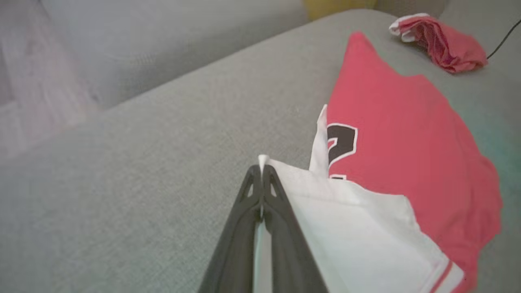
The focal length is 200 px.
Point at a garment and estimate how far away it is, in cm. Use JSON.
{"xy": [454, 50], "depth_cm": 30.0}
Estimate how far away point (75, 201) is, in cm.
15.2
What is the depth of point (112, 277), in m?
0.12
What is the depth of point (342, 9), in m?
0.56
